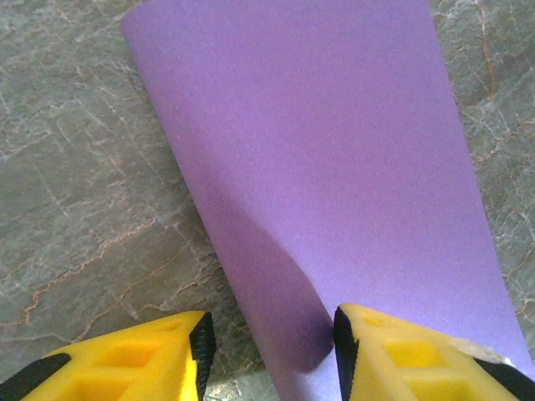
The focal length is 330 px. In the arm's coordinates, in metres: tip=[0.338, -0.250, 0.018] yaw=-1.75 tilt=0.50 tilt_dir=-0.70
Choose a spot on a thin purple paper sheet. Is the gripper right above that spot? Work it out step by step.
Thin purple paper sheet: pixel (307, 113)
Spot straight below the gripper: (265, 319)
Gap right in the image ~ 0.013 m
Gap up in the image ~ 0.060 m
Image right, in the arm's axes = (cos(yaw), sin(yaw)) = (cos(-1.75), sin(-1.75)) = (-0.178, -0.984)
Image up, in the arm's axes = (-sin(yaw), cos(yaw)) = (0.984, -0.178)
Move = gap right * image right + gap up * image up = 0.013 * (-0.178, -0.984) + 0.060 * (0.984, -0.178) = (0.057, -0.023) m
Target = tip + move = (0.338, -0.250) + (0.057, -0.023) = (0.395, -0.273) m
Distance to move = sqrt(0.057**2 + (-0.023)**2) = 0.061 m
Lined up (within 0.02 m)? 0.061 >= 0.02, so no
